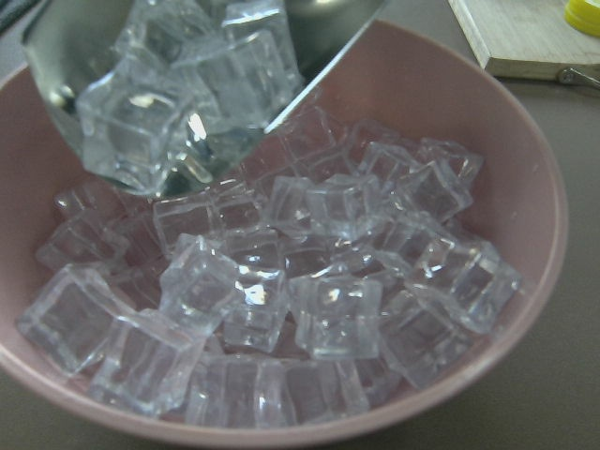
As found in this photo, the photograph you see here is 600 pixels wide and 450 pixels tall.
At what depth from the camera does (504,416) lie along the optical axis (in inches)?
7.52

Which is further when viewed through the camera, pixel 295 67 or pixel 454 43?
pixel 454 43

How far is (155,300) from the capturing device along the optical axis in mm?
181

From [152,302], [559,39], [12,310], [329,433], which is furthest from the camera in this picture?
[559,39]

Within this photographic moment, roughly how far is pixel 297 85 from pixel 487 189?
0.306 feet

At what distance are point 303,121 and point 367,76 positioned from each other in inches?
1.57

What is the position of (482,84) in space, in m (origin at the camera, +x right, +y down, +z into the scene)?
(0.077, -0.060, 0.184)

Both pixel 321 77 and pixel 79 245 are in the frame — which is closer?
pixel 321 77

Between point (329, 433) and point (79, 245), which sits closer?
point (329, 433)

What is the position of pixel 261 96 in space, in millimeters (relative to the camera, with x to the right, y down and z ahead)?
(-14, -46, 153)

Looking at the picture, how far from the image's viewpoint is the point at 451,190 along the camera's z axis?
0.612 ft

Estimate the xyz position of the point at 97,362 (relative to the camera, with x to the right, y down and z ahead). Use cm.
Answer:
(-6.2, 4.2, 13.4)

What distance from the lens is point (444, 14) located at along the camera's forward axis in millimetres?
430

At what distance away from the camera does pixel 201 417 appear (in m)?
0.124

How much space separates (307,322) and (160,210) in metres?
0.086

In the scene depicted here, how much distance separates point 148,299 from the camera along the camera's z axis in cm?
18.1

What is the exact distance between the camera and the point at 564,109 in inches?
13.33

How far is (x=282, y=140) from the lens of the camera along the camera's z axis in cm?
23.0

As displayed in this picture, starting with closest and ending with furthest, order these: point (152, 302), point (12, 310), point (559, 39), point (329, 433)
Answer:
point (329, 433) → point (12, 310) → point (152, 302) → point (559, 39)

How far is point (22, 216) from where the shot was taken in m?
0.174

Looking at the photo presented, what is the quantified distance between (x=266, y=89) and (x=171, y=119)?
1.36 inches

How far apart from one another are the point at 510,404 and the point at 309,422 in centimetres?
11.5

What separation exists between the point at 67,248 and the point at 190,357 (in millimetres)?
83
